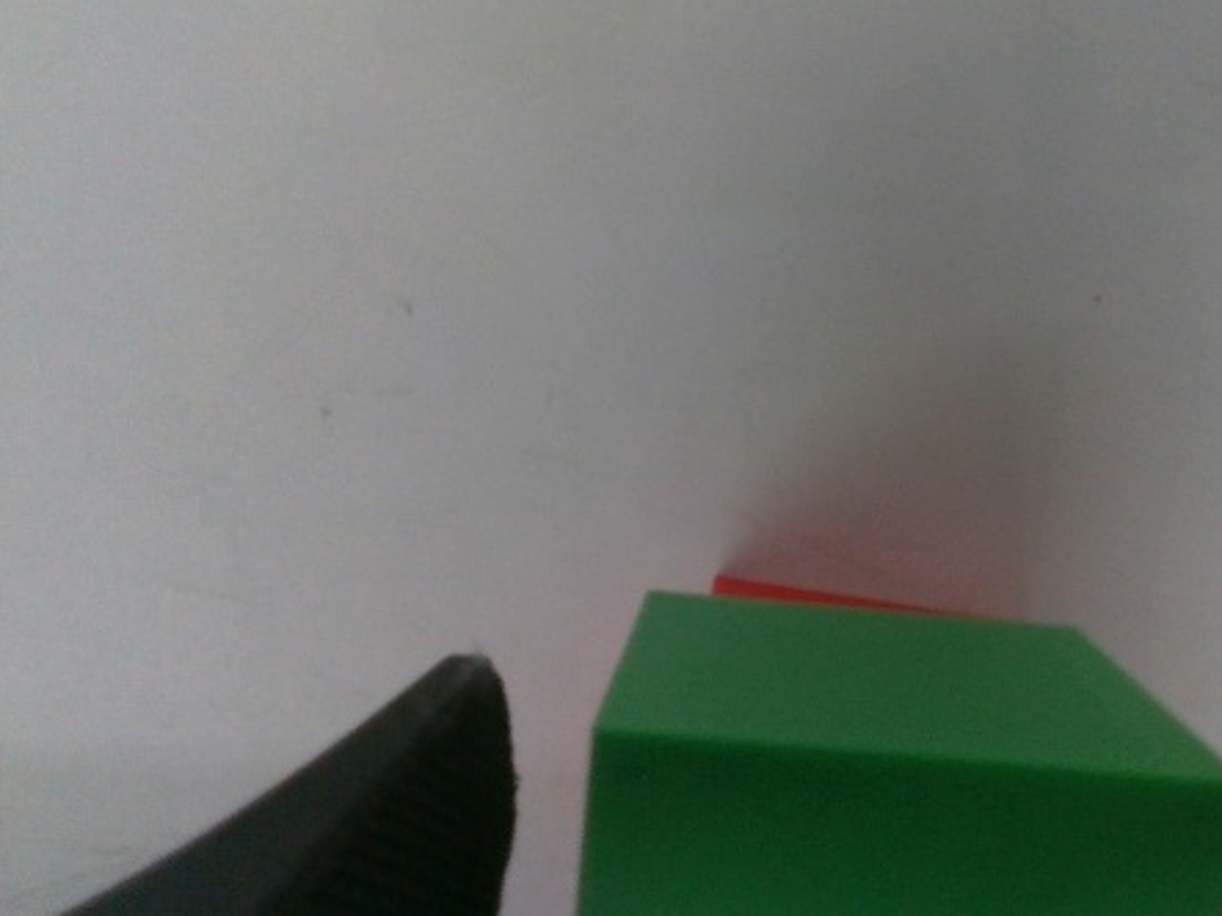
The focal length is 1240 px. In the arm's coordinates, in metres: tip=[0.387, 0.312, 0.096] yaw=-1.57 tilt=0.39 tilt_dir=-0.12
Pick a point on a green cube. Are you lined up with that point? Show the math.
Green cube: pixel (906, 768)
Where the gripper would land: (864, 762)
Offset right in the picture ≈ 0.001 m
Offset up in the picture ≈ 0.005 m
Picture right, in the arm's axes = (cos(yaw), sin(yaw)) = (cos(-1.57), sin(-1.57)) = (0.001, -1.000)
Picture up, in the arm's axes = (-sin(yaw), cos(yaw)) = (1.000, 0.001)
Move = offset right × picture right + offset up × picture up = 0.001 × (0.001, -1.000) + 0.005 × (1.000, 0.001) = (0.005, -0.001) m
Target = tip + move = (0.387, 0.312) + (0.005, -0.001) = (0.392, 0.311) m
Length of the move = √(0.005² + (-0.001)²) = 0.005 m
Lined up (within 0.02 m)? 0.005 < 0.02, so yes
